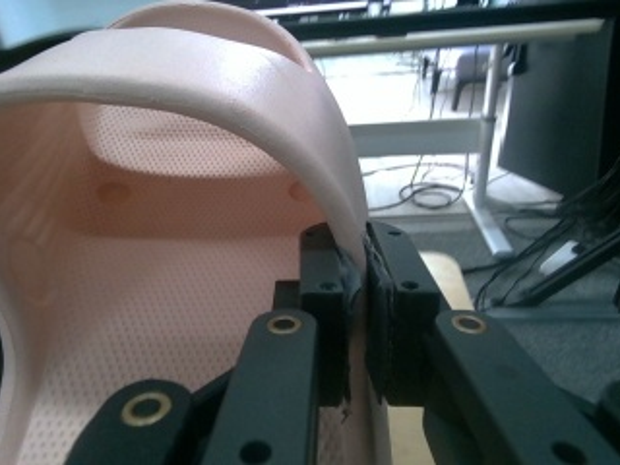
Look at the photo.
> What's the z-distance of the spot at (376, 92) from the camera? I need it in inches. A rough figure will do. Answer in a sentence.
The spot at (376, 92) appears at a camera distance of 85 in.
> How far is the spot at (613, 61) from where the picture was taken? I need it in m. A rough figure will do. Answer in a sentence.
The distance from the camera to the spot at (613, 61) is 1.12 m.
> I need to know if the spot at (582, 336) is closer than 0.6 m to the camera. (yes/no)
No
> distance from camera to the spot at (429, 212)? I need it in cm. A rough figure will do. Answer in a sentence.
Relative to the camera, the spot at (429, 212) sits at a depth of 181 cm.
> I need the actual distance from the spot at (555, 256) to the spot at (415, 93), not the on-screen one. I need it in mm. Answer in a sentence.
Measured in 3D, the distance from the spot at (555, 256) to the spot at (415, 93) is 1074 mm.
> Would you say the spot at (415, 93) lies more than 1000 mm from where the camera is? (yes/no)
Yes
